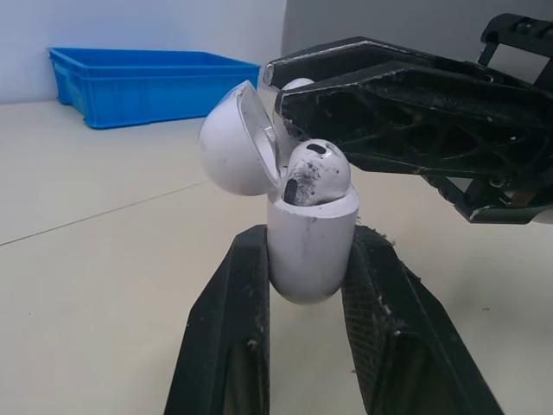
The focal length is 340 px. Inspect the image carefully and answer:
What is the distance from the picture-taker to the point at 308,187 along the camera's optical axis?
0.225 ft

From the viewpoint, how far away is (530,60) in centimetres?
9.6

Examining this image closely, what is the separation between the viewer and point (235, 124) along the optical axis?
6.6cm

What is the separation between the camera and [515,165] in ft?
0.293

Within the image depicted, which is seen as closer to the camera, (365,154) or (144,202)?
(365,154)

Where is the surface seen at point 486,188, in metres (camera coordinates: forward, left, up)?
(0.105, -0.064, 0.005)

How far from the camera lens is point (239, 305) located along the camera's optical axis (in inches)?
2.43

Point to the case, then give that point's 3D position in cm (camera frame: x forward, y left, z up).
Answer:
(310, 245), at (7.0, -0.7, -0.8)

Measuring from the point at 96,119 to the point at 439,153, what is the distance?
47.8cm

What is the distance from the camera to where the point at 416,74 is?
0.246ft

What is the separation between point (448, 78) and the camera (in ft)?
0.252

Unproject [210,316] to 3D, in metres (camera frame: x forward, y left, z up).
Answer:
(0.062, 0.012, -0.020)

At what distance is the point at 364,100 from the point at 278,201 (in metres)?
0.030

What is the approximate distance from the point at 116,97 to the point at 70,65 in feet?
0.244

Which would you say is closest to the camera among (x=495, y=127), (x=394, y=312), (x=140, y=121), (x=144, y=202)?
(x=394, y=312)

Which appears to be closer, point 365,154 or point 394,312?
point 394,312

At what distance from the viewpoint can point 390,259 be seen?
71 millimetres
